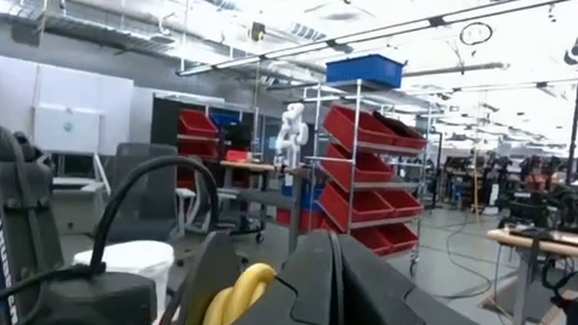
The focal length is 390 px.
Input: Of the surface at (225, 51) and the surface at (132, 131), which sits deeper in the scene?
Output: surface at (225, 51)
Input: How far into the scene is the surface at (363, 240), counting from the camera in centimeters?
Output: 333
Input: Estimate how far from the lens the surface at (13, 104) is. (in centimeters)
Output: 407
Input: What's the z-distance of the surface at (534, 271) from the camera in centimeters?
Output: 226
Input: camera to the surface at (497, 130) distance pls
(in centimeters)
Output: 522
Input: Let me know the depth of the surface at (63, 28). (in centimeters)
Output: 490
